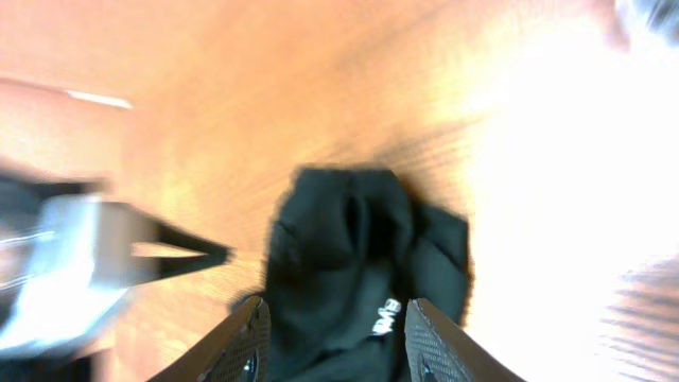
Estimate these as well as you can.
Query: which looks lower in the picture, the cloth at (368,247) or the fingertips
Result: the fingertips
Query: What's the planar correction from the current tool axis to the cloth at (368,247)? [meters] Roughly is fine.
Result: 0.02 right and 0.07 down
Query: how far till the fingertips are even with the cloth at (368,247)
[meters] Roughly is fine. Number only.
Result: 0.14
